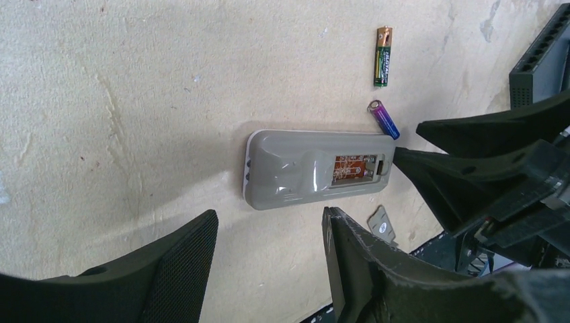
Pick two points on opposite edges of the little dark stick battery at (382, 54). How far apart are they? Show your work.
True size ≈ 4.2 cm
Edges: (380, 86), (385, 26)
Size in the image = √((385 - 380)² + (86 - 26)²) = 60 px
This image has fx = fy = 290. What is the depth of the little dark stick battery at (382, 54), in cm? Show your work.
Depth = focal length · true size / size in the image = 290 · 4.2 / 60 = 20.3 cm
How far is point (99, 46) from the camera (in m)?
0.124
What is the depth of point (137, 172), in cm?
14.6
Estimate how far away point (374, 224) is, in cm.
28.1
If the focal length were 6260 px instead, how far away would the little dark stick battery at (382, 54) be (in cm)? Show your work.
Depth = focal length · true size / size in the image = 6260 · 4.2 / 60 = 438.2 cm
